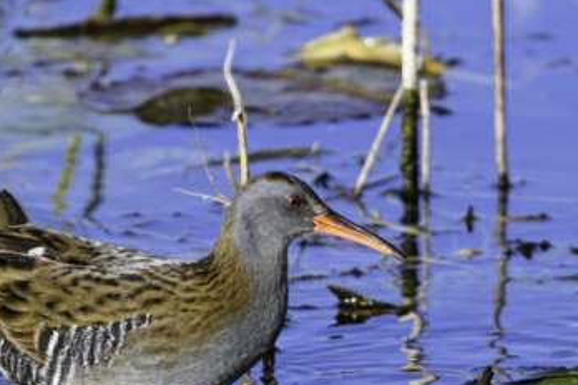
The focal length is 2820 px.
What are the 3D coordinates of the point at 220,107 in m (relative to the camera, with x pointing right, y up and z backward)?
(-0.40, 0.50, -16.41)

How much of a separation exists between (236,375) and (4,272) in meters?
1.19

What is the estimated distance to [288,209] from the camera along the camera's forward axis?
9846 mm

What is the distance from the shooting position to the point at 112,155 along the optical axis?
15.7 m

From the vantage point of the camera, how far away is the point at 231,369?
957cm

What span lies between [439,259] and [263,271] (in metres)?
3.40

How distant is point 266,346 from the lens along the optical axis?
9697 millimetres

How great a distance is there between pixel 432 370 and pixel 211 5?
10.3 metres

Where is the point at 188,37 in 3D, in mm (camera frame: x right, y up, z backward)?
(-684, 1058, -19226)

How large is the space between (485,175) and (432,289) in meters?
2.65

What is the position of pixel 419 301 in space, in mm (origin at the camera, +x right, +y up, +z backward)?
(561, -468, -12156)

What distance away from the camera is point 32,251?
10505mm

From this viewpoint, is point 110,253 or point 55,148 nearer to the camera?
point 110,253

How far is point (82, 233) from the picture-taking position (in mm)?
13529

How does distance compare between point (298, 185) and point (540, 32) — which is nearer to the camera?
point (298, 185)

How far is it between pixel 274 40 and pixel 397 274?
6174mm

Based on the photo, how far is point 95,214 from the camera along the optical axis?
553 inches

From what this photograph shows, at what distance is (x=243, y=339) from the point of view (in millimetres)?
9540

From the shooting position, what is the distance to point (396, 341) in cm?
1128

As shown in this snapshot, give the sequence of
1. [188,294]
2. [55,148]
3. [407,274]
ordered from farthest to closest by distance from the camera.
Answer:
[55,148]
[407,274]
[188,294]

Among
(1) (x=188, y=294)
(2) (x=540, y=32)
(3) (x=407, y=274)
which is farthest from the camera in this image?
(2) (x=540, y=32)

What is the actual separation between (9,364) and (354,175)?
202 inches

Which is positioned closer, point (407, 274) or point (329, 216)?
point (329, 216)
